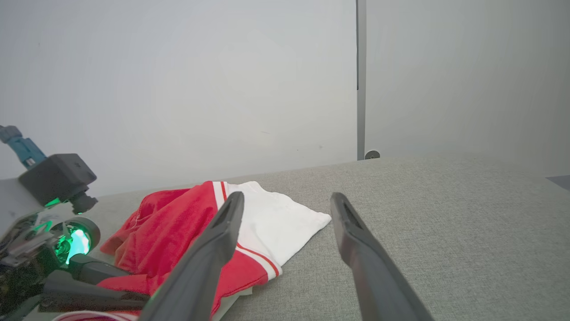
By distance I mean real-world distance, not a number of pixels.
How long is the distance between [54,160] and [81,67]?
0.535 metres

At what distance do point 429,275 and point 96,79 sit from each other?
2.453 ft

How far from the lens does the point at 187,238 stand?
230 mm

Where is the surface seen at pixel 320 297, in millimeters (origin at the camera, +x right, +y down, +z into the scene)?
(32, 120, 189)

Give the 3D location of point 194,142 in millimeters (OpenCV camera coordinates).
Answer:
(-246, -44, 608)

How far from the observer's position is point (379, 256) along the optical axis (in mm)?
70

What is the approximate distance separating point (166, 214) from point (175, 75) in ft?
1.345

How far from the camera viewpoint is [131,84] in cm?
54.0

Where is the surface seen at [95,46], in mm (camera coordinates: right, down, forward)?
(-444, -265, 504)

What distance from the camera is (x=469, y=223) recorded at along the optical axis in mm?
239

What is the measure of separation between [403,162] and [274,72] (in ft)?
1.154

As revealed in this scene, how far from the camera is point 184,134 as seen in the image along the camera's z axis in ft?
1.955

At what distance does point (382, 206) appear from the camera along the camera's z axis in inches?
11.00

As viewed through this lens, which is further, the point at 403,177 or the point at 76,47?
the point at 76,47

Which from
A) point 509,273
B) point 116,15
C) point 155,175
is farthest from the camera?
point 155,175

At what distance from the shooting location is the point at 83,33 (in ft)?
1.612

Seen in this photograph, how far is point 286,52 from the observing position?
0.520m

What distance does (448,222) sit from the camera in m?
0.244

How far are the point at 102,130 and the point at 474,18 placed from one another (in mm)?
978

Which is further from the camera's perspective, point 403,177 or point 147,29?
point 147,29

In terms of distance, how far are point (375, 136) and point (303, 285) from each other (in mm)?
508

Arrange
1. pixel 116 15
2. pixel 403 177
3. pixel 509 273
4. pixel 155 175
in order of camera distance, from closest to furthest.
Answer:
1. pixel 509 273
2. pixel 403 177
3. pixel 116 15
4. pixel 155 175
